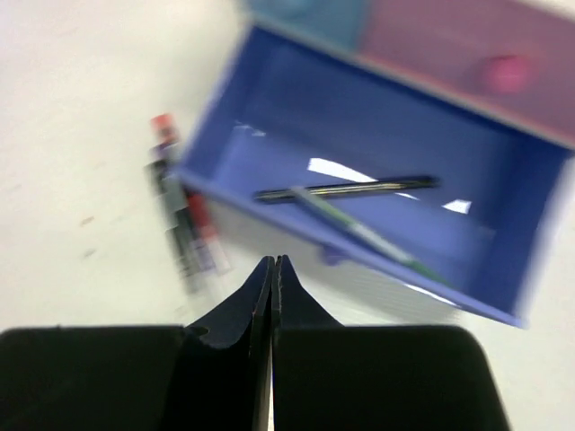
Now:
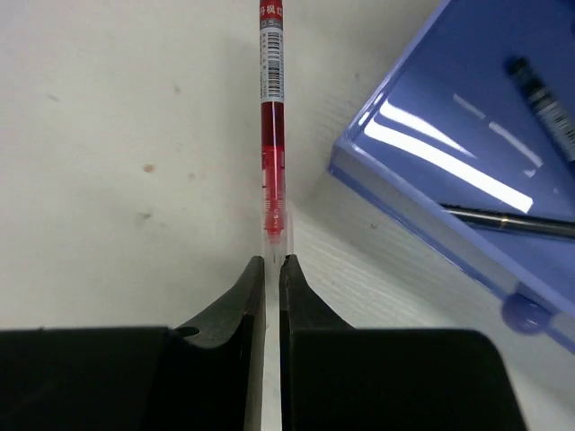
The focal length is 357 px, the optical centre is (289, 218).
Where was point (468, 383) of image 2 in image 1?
on the gripper
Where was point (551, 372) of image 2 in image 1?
[384, 297]
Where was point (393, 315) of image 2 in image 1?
hidden
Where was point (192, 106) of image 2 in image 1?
[109, 174]
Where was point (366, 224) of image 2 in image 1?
[238, 225]
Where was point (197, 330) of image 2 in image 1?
on the gripper
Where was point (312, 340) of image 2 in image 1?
on the gripper
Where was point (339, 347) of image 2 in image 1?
on the gripper
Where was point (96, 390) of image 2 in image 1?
on the gripper
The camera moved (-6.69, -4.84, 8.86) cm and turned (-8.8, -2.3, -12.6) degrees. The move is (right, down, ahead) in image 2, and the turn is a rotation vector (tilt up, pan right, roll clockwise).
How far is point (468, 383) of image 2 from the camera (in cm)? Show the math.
Match in image 1: it moves with the camera, so can't triangulate
Depth by eye ~ 3.0 cm
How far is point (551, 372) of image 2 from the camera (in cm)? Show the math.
Match in image 1: (384, 297)
Lens distortion: small
Corrected for the turn = (384, 297) rotated by (8.8, 2.3, 12.6) degrees = (383, 262)
Shift in x = 383 - 551 = -168 px
Pixels from centre = 383 - 289 = 94 px
Depth = (focal length * move right - pixels from centre * move ahead) / shift = (357 * (-6.69) - 94 * 8.86) / (-168) = (-2388.33 - 832.84) / (-168) = -3221.17 / (-168) = 19.2 cm
